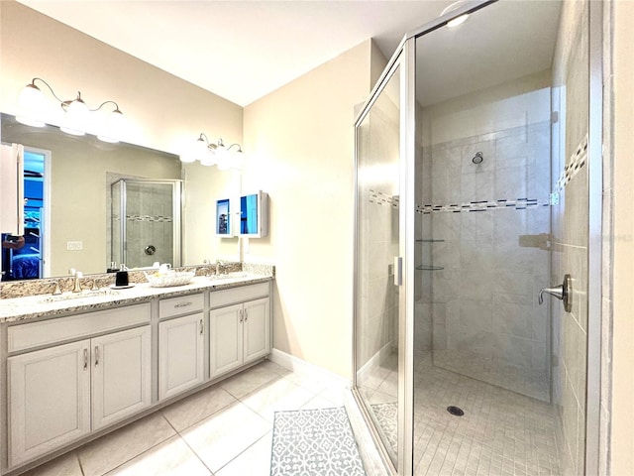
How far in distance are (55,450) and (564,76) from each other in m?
3.27

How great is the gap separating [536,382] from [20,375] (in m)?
3.08

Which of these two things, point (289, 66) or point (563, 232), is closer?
point (563, 232)

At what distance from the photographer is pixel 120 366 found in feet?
5.03

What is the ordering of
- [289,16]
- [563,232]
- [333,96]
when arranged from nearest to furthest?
[563,232] → [289,16] → [333,96]

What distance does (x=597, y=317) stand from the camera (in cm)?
62

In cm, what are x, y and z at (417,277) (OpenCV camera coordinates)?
(49, 19, 124)

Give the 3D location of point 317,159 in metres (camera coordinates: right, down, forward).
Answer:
(0.00, -0.67, 2.17)

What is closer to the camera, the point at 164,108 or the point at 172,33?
the point at 172,33

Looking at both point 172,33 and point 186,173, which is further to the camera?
point 186,173

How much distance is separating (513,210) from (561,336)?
1029mm

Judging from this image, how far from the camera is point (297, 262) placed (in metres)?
2.31

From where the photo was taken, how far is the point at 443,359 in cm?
221

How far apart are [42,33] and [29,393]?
7.10 feet

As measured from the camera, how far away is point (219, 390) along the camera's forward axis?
2.02 meters

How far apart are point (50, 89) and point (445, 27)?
7.92ft

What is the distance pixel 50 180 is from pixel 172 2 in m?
1.41

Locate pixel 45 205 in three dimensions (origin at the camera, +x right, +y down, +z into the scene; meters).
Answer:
(-1.79, -0.21, 1.68)

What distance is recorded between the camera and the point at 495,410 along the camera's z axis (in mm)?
1672

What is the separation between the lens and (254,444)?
1.49 m

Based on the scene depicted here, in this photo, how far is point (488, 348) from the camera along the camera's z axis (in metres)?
2.09

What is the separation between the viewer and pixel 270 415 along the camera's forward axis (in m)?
1.74

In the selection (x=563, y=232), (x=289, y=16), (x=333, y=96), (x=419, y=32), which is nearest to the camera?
(x=419, y=32)
